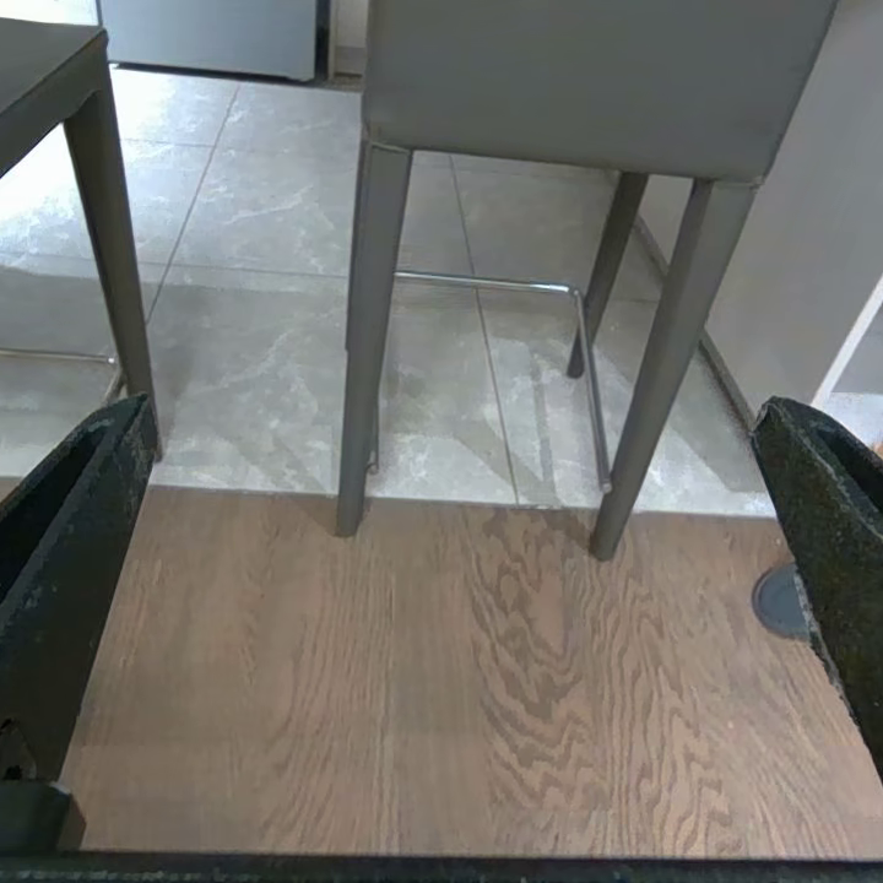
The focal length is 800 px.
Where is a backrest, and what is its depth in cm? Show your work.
Location: (613, 84)
Endpoints: (364, 90), (801, 90)
Span in pixels = 801 − 364 = 437 px
Real span ≈ 36.9 cm
Depth = focal length × real span / span in pixels = 800 × 36.9 / 437 = 67.6 cm
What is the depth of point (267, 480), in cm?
111.0
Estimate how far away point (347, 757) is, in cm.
82.4
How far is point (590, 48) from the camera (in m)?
0.645
